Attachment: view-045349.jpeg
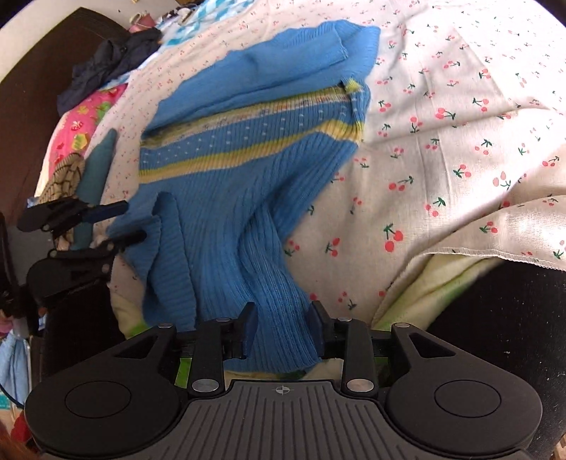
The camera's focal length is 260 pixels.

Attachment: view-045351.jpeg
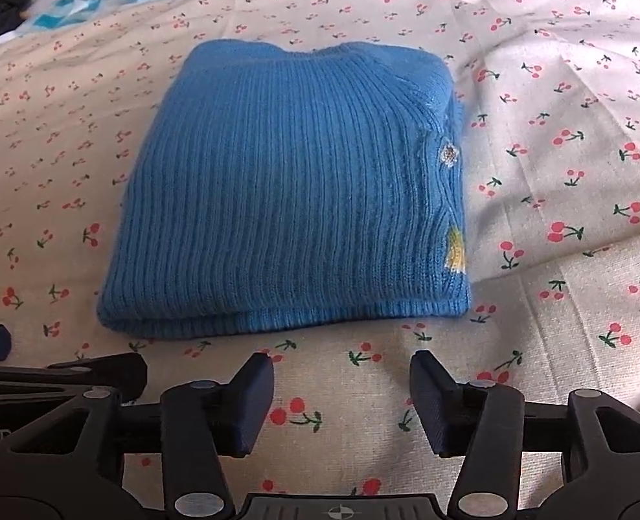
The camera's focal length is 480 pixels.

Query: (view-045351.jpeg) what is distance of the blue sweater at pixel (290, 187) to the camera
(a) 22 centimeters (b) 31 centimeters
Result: (a) 22 centimeters
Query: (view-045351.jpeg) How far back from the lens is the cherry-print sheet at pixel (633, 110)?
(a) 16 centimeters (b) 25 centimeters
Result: (b) 25 centimeters
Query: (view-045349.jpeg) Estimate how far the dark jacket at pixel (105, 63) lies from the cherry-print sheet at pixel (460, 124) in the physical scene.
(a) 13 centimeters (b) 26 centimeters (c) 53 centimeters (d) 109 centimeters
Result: (d) 109 centimeters
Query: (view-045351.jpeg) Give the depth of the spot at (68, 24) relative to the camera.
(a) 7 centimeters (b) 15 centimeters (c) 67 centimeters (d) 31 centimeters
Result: (c) 67 centimeters
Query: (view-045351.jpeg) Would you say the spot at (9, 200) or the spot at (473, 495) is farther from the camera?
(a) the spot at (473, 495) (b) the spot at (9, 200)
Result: (b) the spot at (9, 200)
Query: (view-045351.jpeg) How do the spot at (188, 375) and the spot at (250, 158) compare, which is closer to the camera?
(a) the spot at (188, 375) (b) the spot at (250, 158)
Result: (a) the spot at (188, 375)
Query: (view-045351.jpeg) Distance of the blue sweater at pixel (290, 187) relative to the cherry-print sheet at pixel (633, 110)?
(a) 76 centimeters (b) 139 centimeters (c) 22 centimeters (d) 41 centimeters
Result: (c) 22 centimeters
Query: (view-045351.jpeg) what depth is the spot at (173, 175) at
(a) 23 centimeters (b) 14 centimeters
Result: (a) 23 centimeters
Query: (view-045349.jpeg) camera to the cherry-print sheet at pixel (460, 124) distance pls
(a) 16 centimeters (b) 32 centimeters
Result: (a) 16 centimeters
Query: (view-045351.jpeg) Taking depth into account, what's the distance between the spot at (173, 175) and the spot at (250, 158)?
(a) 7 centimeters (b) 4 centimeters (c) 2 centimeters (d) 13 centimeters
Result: (b) 4 centimeters
